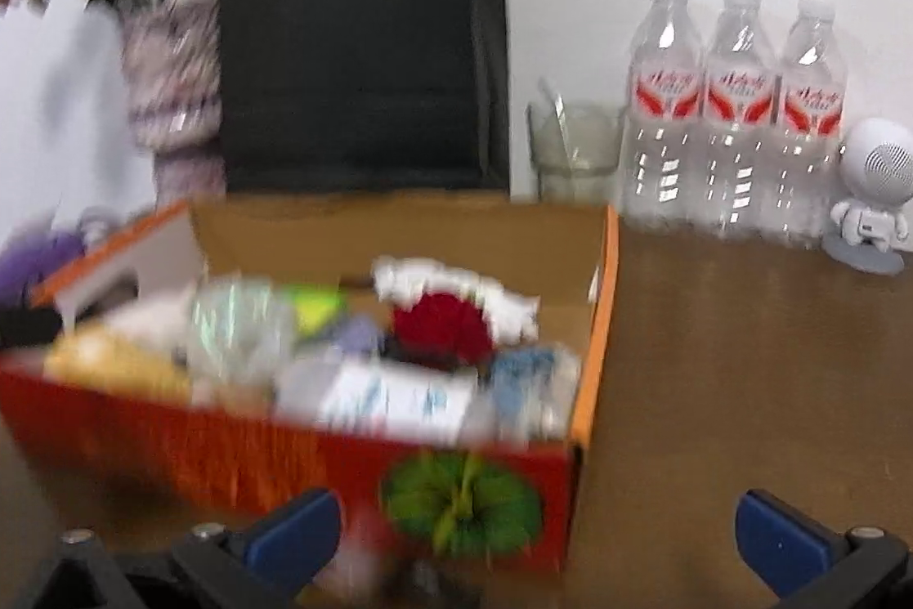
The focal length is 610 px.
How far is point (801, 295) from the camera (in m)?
0.443
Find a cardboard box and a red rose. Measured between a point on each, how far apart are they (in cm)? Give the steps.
Cardboard box: at (221, 459), depth ≈ 21.4 cm
Red rose: at (444, 326), depth ≈ 31.7 cm
Difference in the image plane ≈ 9.3 cm
Depth difference = 31.7 - 21.4 = 10.3 cm
Total distance = √(difference in the image plane² + depth difference²) = √(9.3² + 10.3²) = 13.9 cm
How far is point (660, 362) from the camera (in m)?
0.358
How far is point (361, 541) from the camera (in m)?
0.227
